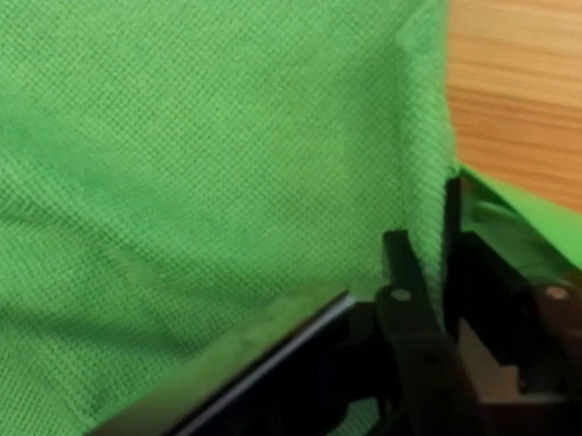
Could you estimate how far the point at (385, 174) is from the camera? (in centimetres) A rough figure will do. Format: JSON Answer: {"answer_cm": 18}
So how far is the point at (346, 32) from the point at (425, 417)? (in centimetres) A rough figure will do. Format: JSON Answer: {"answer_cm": 13}
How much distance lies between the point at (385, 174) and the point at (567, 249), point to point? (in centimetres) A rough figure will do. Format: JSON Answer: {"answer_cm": 6}
